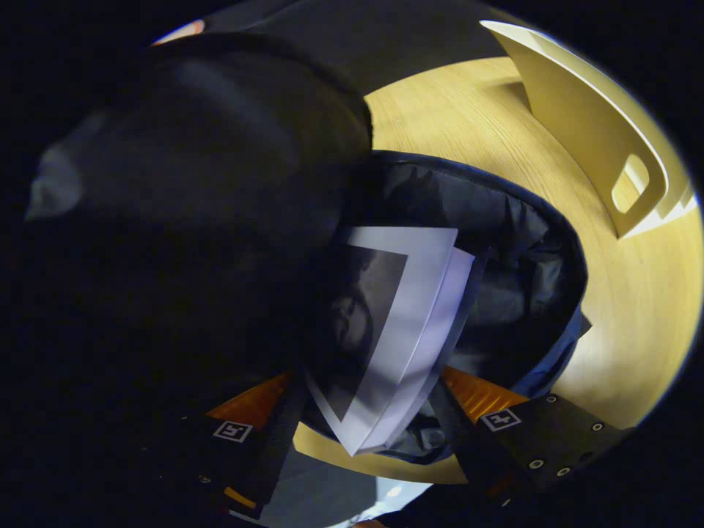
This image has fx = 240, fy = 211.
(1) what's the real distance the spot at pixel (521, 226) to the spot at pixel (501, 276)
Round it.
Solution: 5 cm.
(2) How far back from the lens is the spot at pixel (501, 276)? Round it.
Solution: 18 cm.
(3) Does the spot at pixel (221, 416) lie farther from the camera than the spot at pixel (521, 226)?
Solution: No.
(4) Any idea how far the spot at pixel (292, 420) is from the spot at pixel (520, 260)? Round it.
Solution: 22 cm.
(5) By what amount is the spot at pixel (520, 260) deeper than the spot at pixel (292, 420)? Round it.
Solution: 8 cm.
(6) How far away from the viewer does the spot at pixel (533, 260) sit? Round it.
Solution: 16 cm.
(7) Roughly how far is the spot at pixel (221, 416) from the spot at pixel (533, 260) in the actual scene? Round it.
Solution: 24 cm.
